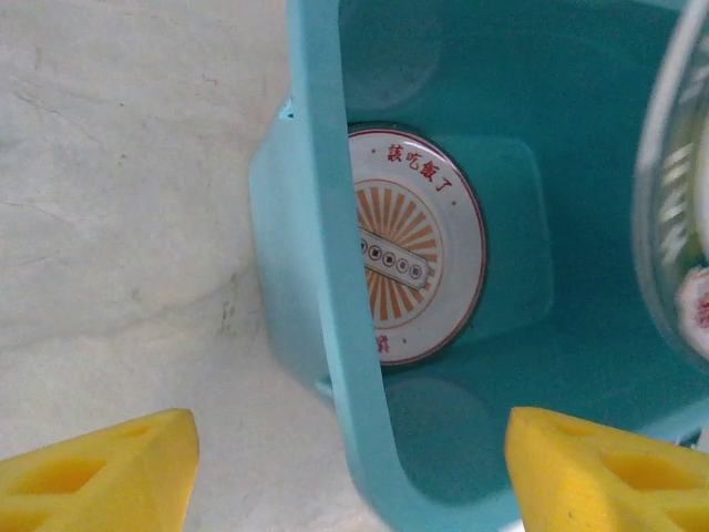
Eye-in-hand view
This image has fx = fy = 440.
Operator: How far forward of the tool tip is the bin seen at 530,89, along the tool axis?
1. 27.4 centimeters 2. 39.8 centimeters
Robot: 1
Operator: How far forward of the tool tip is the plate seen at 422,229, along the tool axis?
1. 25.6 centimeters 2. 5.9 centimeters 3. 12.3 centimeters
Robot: 1
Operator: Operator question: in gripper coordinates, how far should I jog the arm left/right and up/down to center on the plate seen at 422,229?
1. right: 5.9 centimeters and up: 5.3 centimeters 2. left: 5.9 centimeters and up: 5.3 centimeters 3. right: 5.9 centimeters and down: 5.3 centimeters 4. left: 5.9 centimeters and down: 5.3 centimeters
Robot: 3
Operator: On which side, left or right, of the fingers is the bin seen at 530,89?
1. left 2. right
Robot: 2
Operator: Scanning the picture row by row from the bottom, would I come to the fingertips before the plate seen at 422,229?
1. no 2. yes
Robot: 2
